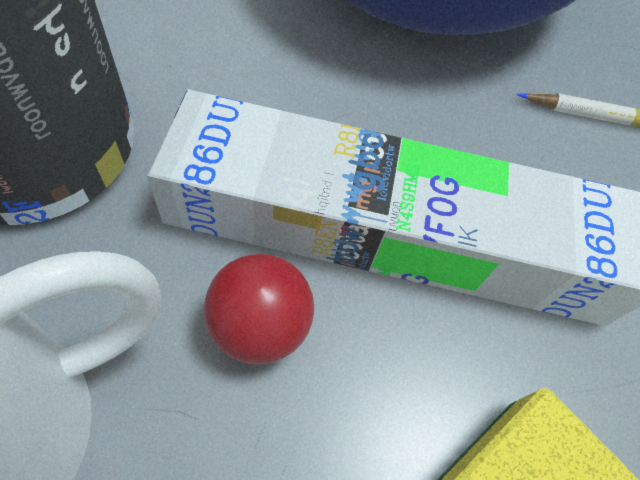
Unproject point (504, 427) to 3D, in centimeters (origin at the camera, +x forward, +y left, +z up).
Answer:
(17.2, -6.1, -6.2)

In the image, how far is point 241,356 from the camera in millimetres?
177

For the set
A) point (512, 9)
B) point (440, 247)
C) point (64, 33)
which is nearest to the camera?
point (64, 33)

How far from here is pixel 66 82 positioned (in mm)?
174

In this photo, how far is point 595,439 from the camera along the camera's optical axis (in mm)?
171

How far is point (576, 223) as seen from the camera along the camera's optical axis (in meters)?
0.20

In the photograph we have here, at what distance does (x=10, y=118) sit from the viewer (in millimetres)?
166

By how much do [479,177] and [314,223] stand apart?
69 millimetres

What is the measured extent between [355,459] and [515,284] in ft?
0.30

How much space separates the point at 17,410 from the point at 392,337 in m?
0.13

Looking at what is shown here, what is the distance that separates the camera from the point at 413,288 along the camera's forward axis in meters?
0.22

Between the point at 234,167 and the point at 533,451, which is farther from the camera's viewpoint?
the point at 234,167

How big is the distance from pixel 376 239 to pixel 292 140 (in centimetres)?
5.2

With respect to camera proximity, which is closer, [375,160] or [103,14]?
[375,160]

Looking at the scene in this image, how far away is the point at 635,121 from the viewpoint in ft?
0.90

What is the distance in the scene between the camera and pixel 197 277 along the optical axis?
0.21 metres

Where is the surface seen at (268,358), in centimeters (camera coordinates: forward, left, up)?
(17.8, 1.8, -4.1)
